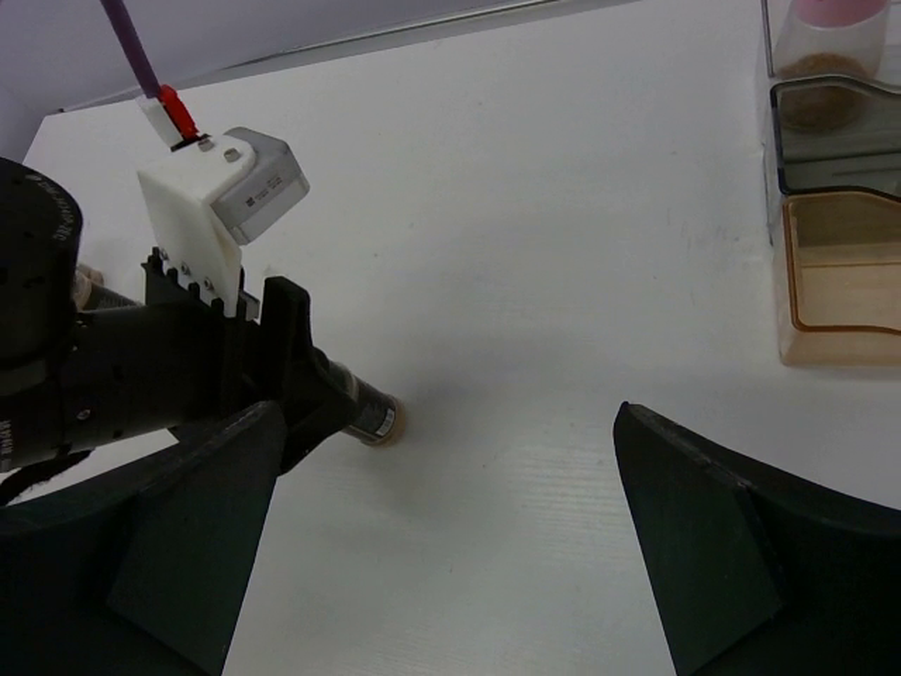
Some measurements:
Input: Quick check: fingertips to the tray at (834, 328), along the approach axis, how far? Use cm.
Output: 9.7 cm
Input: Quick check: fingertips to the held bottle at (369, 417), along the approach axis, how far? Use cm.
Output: 11.7 cm
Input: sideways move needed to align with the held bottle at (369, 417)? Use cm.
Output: left: 5.1 cm
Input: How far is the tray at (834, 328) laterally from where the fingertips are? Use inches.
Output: right: 7.4 in
